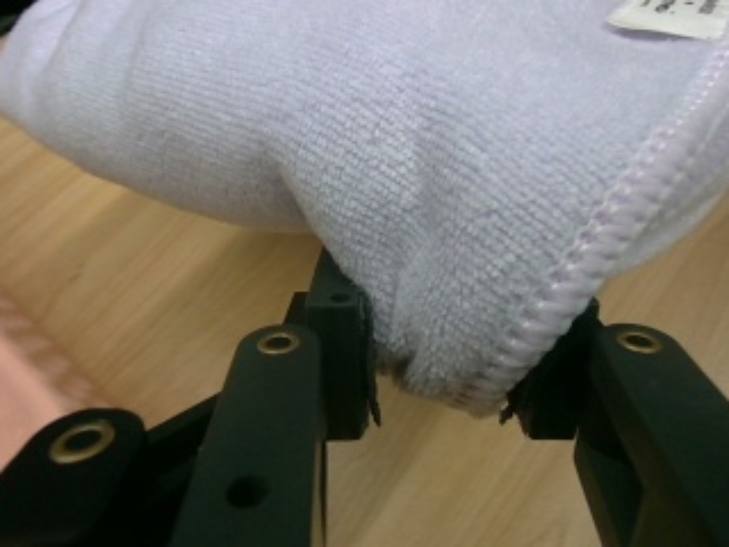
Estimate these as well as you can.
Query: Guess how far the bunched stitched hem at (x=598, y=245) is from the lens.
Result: Looks like 7.1cm.
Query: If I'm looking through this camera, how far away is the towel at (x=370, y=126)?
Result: I'd estimate 8.6cm.
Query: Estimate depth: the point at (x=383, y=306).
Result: I'd estimate 8.9cm.
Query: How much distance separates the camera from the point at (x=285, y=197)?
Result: Roughly 10.4cm.
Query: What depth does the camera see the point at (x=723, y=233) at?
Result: About 19.4cm from the camera.
